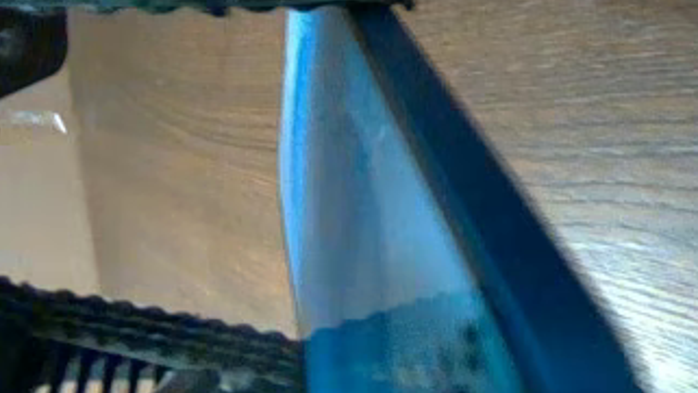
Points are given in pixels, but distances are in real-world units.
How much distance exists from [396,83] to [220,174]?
1.183ft

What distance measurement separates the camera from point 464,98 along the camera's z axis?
0.760 feet

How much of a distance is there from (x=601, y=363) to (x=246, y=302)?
38.8 cm

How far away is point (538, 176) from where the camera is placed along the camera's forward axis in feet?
0.69

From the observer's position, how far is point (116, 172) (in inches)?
25.96

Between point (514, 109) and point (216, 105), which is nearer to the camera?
point (514, 109)

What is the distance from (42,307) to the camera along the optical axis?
0.474 ft

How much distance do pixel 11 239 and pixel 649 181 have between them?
0.72 metres

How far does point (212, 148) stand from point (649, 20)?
0.31m

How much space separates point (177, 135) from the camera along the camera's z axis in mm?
490

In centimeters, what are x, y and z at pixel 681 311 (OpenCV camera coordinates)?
(8.5, 2.9, 17.5)

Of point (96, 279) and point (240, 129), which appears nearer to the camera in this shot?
point (240, 129)

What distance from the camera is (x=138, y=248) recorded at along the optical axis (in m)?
0.64

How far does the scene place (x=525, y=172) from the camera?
0.21 m

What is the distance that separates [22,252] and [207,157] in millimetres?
416

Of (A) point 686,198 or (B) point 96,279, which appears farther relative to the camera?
(B) point 96,279

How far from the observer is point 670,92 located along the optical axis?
0.542 feet

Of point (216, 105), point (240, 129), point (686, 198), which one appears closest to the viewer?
point (686, 198)

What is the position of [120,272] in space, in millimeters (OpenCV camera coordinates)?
(-219, 72, 710)

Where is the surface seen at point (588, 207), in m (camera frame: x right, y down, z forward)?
(0.068, 0.003, 0.195)

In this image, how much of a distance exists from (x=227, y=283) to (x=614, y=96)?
0.33 meters

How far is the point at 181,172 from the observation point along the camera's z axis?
50.0cm

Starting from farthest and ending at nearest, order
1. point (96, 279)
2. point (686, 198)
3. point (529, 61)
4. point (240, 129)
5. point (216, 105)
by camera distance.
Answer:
point (96, 279), point (216, 105), point (240, 129), point (529, 61), point (686, 198)
